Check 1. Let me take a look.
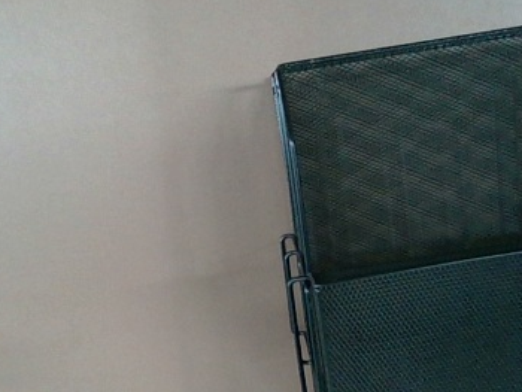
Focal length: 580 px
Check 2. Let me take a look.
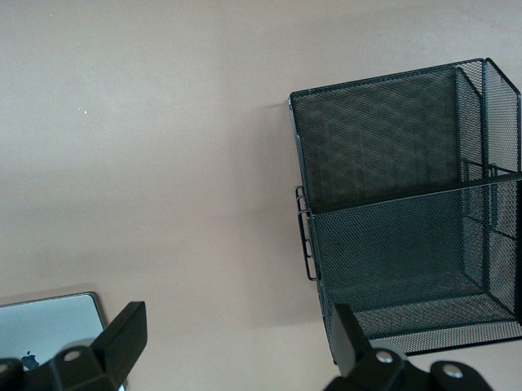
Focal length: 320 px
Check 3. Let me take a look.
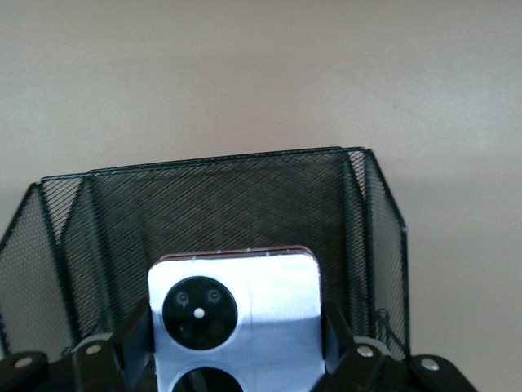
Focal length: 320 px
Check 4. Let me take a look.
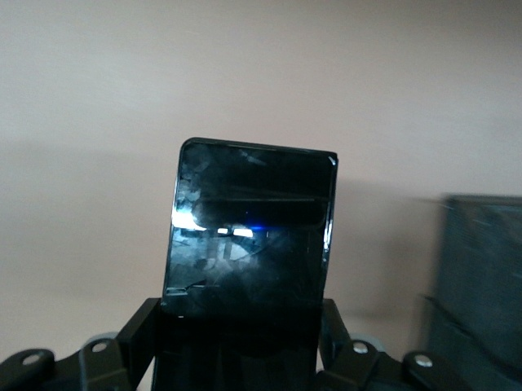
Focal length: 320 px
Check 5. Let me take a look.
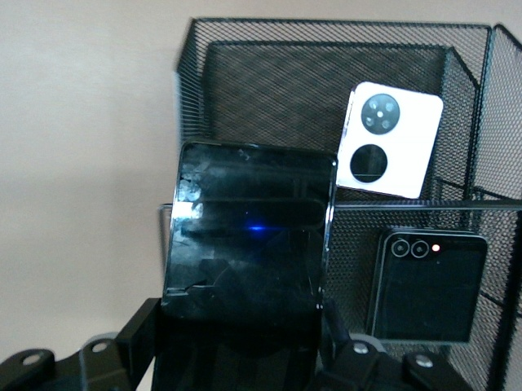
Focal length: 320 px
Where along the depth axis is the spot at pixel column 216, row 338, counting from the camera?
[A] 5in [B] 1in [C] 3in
[A]
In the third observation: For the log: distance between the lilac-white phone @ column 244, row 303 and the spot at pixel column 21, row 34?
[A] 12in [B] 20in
[A]
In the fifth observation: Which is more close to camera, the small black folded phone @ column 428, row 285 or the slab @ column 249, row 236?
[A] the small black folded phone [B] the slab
[B]
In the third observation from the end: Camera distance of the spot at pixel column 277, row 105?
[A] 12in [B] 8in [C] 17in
[A]
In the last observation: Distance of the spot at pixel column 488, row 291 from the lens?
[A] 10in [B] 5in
[A]
